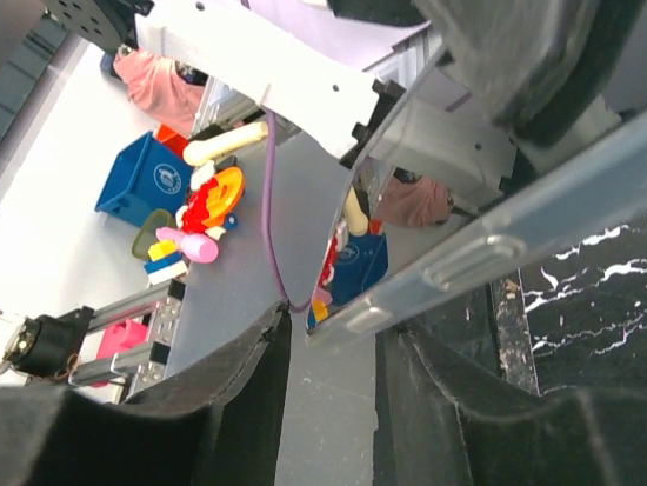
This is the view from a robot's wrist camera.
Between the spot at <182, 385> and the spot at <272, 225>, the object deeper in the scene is the spot at <272, 225>.
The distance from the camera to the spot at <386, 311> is 3.8 inches.
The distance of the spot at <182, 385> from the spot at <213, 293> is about 25.5 inches.
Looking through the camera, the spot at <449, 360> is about 3.7 inches away.
